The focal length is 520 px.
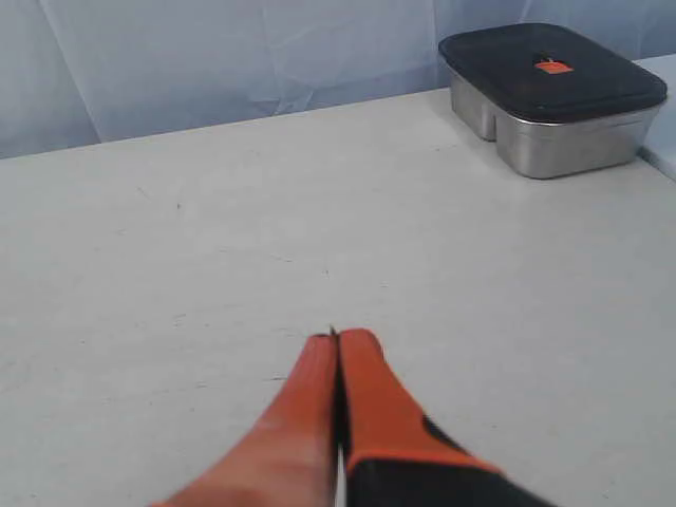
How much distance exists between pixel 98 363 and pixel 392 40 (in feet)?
1.696

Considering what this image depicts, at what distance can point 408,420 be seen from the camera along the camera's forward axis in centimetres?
8.0

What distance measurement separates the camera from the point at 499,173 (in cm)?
49.8

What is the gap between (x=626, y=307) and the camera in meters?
0.346

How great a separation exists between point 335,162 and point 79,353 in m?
0.300

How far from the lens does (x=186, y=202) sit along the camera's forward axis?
1.680 ft

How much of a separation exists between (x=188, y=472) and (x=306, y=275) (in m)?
0.165

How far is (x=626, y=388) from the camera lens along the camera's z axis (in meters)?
0.298

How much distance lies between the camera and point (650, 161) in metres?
0.485

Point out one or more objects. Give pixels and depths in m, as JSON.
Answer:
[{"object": "dark lid", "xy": [551, 95], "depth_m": 0.452}]

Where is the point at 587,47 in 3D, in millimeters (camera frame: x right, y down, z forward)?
(255, -189, 535)

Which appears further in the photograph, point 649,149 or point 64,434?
point 649,149

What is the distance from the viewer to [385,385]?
0.091 metres

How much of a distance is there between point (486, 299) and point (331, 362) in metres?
0.286

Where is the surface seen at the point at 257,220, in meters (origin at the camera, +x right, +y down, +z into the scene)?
(-0.072, -0.011, 0.474)

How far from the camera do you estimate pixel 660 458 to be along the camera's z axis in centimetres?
26.3

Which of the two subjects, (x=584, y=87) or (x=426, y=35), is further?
(x=426, y=35)

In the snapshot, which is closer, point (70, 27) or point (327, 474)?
point (327, 474)
